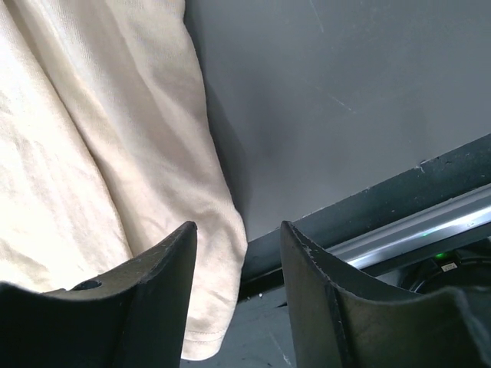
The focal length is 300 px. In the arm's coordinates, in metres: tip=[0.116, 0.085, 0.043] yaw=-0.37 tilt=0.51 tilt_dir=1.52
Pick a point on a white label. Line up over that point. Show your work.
White label: pixel (450, 266)
Going straight down, the gripper lands at: (249, 196)
Gap right in the image ≈ 0.115 m
Gap up in the image ≈ -0.026 m
Image right, in the arm's axes = (cos(yaw), sin(yaw)) = (cos(-0.37), sin(-0.37)) = (0.932, -0.362)
Image up, in the arm's axes = (-sin(yaw), cos(yaw)) = (0.362, 0.932)
Move = gap right × image right + gap up × image up = 0.115 × (0.932, -0.362) + (-0.026) × (0.362, 0.932) = (0.098, -0.066) m
Goal = tip + move = (0.116, 0.085) + (0.098, -0.066) = (0.214, 0.019) m
Distance to move = √(0.098² + (-0.066)²) = 0.118 m
Lined up before moving (within 0.02 m)? 0.118 ≥ 0.02, so no
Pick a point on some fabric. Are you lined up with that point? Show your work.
Fabric: pixel (110, 164)
Going straight down, the gripper lands at: (249, 196)
Gap right in the image ≈ -0.085 m
Gap up in the image ≈ 0.017 m
Image right, in the arm's axes = (cos(yaw), sin(yaw)) = (cos(-0.37), sin(-0.37)) = (0.932, -0.362)
Image up, in the arm's axes = (-sin(yaw), cos(yaw)) = (0.362, 0.932)
Move = gap right × image right + gap up × image up = -0.085 × (0.932, -0.362) + 0.017 × (0.362, 0.932) = (-0.073, 0.047) m
Goal = tip + move = (0.116, 0.085) + (-0.073, 0.047) = (0.043, 0.132) m
Distance to move = √((-0.073)² + 0.047²) = 0.087 m
Lined up (within 0.02 m)? 0.087 ≥ 0.02, so no
